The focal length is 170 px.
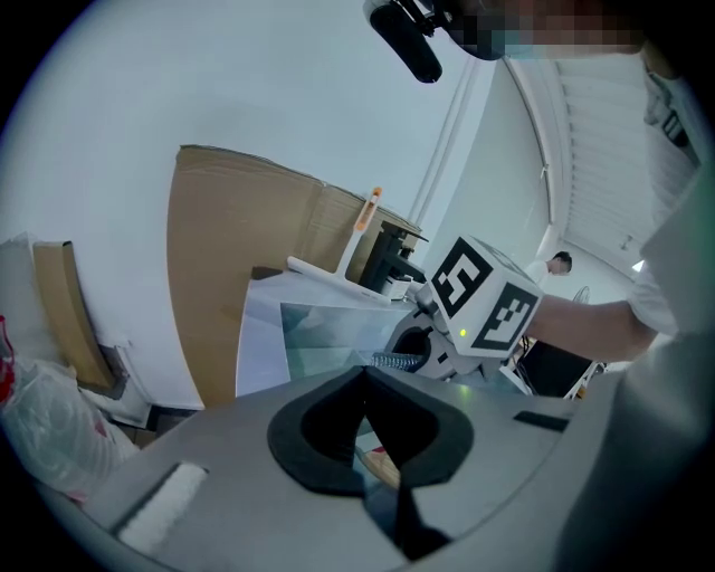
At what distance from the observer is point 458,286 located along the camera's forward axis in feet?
0.40

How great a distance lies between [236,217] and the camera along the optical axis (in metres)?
0.28

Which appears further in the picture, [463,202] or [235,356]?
[463,202]

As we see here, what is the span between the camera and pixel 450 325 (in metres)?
0.12

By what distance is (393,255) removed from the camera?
0.33m

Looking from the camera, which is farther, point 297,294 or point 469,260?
point 297,294

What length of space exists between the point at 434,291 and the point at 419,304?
2.4 centimetres

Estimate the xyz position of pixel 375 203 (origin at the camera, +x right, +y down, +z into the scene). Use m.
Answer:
(0.040, -0.188, 0.372)

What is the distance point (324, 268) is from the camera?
41.3 cm

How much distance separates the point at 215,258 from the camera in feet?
0.96

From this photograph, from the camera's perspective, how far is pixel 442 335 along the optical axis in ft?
0.50

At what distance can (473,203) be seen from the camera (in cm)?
60.8

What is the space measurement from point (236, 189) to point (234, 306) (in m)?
0.27

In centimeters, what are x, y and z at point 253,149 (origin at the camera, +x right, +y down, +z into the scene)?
(-20.5, -26.2, 24.3)

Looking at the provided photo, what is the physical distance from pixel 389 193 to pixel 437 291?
1.237 ft

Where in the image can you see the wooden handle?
[380,466]

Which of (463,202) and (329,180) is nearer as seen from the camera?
(329,180)

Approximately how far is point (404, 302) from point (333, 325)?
22.7 cm
